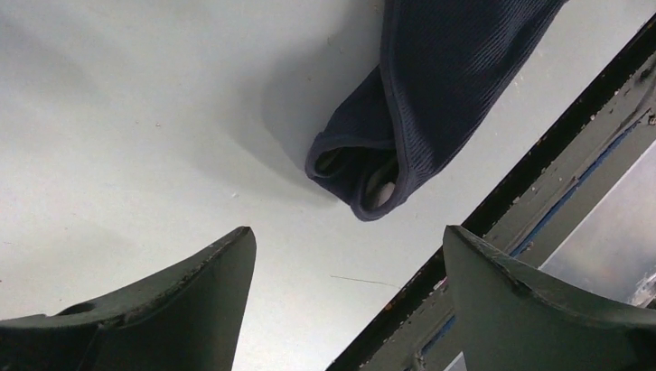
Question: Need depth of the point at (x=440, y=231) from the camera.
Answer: From the viewpoint of this photo, the point at (x=440, y=231) is 30.9 cm away.

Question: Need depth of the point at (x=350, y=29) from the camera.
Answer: From the viewpoint of this photo, the point at (x=350, y=29) is 20.1 cm away.

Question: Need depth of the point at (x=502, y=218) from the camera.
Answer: From the viewpoint of this photo, the point at (x=502, y=218) is 34.0 cm away.

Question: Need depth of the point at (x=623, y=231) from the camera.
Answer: From the viewpoint of this photo, the point at (x=623, y=231) is 47.5 cm away.

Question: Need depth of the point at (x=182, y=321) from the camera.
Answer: From the viewpoint of this photo, the point at (x=182, y=321) is 8.9 cm away.

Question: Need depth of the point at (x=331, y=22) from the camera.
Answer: From the viewpoint of this photo, the point at (x=331, y=22) is 19.5 cm away.

